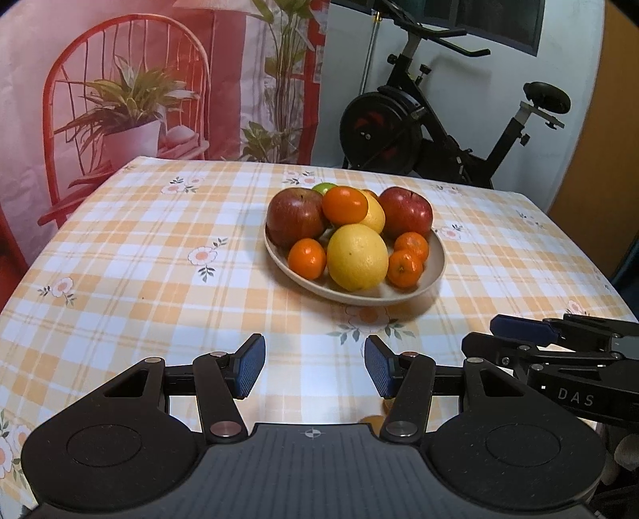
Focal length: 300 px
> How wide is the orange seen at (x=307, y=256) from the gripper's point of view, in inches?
around 1.4 in
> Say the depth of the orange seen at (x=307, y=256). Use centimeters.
around 26.1 cm
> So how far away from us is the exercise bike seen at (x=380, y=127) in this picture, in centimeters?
around 128.7 cm
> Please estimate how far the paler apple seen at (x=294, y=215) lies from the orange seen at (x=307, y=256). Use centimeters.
around 4.4 cm
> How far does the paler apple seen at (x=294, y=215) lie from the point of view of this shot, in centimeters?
around 27.5 cm
